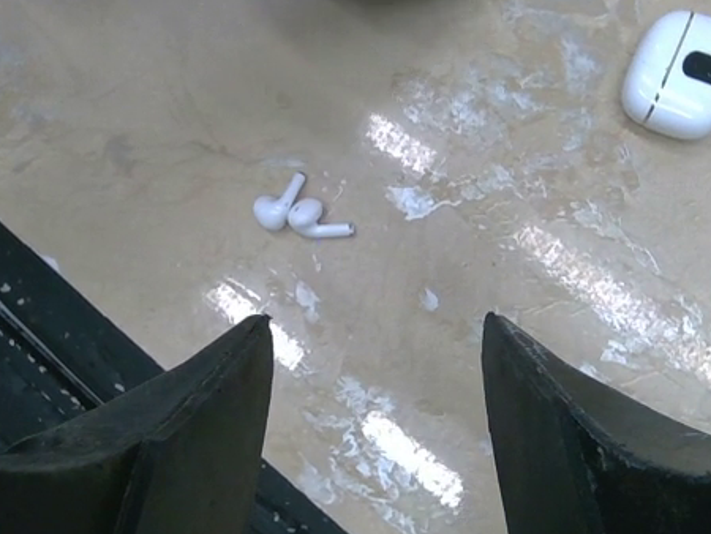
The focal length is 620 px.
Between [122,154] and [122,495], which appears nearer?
[122,495]

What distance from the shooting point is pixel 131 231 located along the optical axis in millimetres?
327

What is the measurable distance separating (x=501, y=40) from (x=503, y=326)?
208mm

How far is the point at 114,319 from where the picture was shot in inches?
12.71

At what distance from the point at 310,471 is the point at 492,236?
138 millimetres

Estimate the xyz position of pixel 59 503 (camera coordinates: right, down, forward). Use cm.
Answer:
(-2.5, 2.0, 5.3)

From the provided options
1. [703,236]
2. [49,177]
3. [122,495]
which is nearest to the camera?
[122,495]

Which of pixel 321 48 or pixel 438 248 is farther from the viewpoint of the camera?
pixel 321 48

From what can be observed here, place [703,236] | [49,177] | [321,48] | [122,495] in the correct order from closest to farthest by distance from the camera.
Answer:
[122,495] → [703,236] → [321,48] → [49,177]

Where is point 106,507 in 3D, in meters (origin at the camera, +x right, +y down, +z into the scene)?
(-0.024, 0.023, 0.062)

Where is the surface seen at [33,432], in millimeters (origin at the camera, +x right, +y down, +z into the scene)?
(-164, 84, 322)

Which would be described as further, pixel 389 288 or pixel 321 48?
pixel 321 48

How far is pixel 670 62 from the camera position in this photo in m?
0.253

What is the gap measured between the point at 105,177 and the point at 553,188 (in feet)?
0.755

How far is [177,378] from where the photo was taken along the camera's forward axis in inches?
4.04

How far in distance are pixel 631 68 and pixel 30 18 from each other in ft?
1.064

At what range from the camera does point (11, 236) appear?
0.342 meters

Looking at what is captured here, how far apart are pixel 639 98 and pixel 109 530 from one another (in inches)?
10.41

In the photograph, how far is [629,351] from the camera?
26.7 cm

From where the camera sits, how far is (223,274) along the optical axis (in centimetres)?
31.2

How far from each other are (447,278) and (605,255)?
0.071 meters

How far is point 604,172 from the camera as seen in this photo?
0.277 meters

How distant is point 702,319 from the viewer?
261 mm
